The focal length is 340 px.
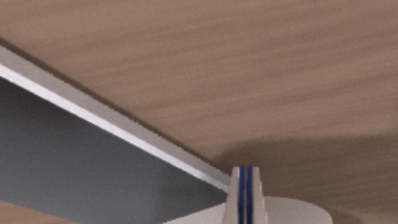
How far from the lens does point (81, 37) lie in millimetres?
95

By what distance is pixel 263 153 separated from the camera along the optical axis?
0.143m

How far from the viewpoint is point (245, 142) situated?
136mm

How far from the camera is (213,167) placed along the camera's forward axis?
14.9cm
